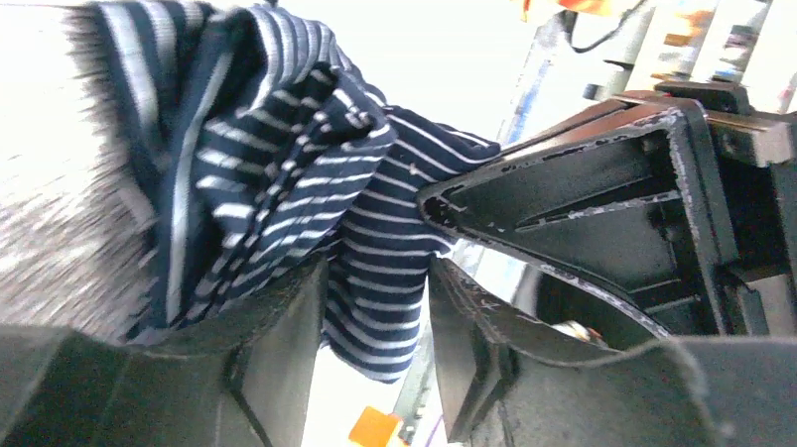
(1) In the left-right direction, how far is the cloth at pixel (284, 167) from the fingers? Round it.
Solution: left: 2 cm
